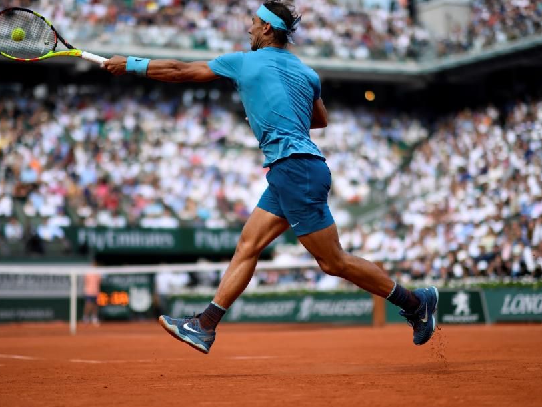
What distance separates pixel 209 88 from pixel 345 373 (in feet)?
85.2

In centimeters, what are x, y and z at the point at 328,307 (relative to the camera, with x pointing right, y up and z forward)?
(138, -252, 2223)

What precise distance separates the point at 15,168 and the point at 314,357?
18569 millimetres

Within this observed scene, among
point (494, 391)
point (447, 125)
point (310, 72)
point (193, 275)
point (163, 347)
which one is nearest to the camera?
point (494, 391)

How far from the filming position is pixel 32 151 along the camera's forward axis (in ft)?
86.5

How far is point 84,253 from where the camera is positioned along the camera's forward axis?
2454 cm

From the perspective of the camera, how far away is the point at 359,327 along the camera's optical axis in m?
20.0

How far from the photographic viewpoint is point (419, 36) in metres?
33.9

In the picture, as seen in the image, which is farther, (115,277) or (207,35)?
(207,35)

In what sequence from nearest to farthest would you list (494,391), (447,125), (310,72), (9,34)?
(494,391)
(310,72)
(9,34)
(447,125)

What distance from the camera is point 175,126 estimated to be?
30114 millimetres

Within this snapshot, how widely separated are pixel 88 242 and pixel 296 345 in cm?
1381

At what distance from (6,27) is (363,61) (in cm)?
2502

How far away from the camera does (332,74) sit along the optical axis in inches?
1255

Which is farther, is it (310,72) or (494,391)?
(310,72)

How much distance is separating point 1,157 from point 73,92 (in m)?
4.80

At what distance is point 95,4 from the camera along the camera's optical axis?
28655 millimetres

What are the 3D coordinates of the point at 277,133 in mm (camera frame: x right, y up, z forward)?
(40, 468, 6176)

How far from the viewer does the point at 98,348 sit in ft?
37.6

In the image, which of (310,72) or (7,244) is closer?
(310,72)

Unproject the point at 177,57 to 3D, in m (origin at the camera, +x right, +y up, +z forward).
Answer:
(-2.97, 4.60, 29.00)

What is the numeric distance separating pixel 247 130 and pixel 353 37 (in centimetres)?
496

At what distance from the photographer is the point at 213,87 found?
105ft
